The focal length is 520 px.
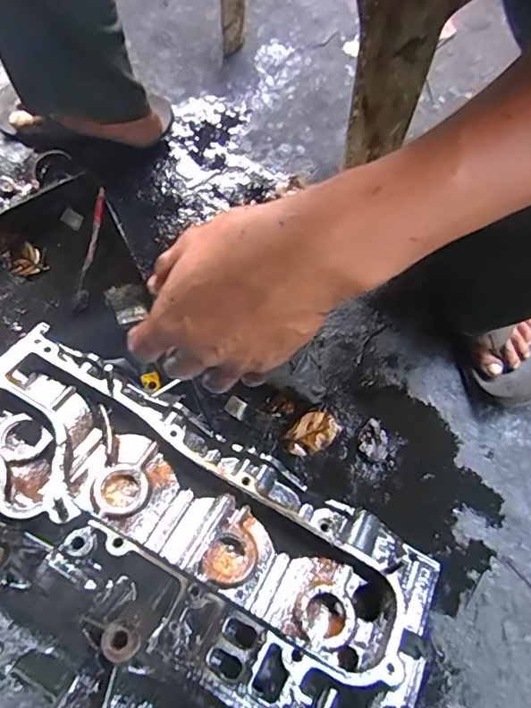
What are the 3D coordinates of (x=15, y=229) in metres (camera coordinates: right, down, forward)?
(-0.376, -0.188, 0.777)

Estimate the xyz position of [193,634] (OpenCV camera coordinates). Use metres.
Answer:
(-0.055, 0.215, 0.396)

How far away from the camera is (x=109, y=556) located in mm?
424

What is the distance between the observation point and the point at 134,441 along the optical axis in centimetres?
51.6

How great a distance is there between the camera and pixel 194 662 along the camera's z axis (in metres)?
0.385

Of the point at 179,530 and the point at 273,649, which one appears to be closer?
the point at 273,649

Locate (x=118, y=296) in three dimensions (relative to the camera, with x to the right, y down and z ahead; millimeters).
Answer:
(-206, -81, 725)

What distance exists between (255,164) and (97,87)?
247 mm

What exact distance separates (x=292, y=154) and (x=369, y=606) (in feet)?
2.102

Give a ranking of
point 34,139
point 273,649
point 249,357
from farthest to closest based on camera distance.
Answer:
point 34,139, point 273,649, point 249,357

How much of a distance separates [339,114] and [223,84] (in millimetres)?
200

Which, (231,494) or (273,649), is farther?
(231,494)

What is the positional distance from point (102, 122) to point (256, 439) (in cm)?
50.8

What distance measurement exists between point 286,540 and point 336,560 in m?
0.049

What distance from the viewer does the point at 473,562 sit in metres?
0.664

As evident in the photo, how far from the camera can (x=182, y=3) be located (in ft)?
2.919

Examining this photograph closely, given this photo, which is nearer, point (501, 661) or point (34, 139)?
point (501, 661)

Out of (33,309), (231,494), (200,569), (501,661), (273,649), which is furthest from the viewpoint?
(33,309)

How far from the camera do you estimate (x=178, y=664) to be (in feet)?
1.251

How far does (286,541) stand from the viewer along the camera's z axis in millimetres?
479

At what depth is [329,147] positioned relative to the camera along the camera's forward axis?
0.806m

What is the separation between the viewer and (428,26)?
0.470 metres

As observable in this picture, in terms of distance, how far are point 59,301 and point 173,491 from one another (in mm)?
404
